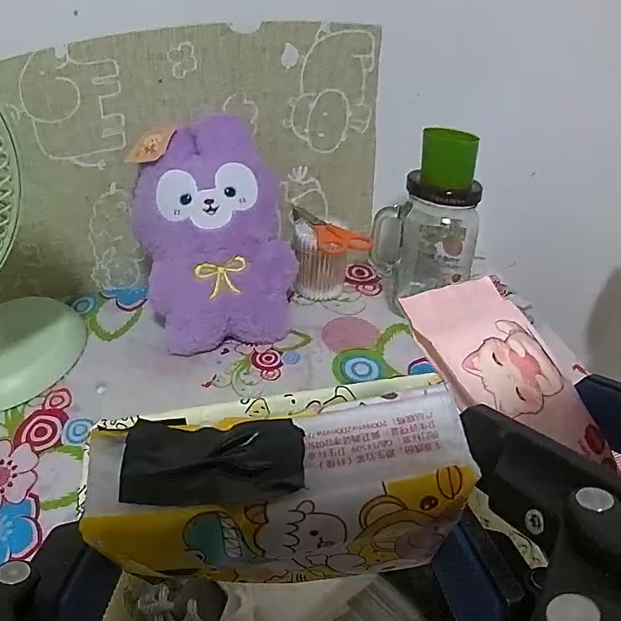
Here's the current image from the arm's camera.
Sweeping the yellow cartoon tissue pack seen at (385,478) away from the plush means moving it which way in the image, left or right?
Right.
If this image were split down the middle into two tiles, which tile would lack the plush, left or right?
Right.
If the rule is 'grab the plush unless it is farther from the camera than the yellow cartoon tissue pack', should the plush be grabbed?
No.
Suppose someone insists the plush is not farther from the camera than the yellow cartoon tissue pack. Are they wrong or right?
Wrong.
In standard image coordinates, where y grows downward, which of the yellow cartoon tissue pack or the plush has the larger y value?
The yellow cartoon tissue pack.
